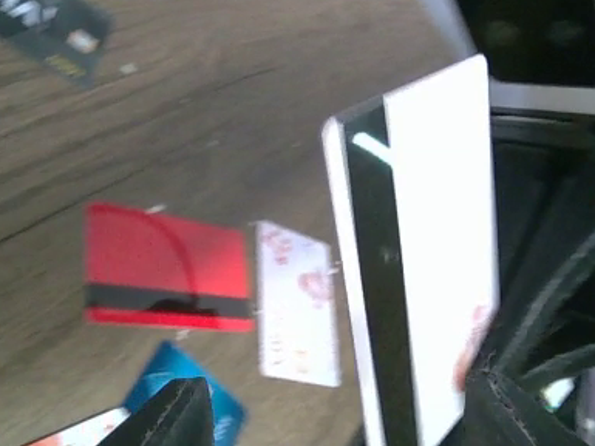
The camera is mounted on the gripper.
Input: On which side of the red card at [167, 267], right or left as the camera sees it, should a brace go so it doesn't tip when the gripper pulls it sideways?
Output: right
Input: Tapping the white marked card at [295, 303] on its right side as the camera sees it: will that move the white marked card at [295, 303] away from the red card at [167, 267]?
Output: no
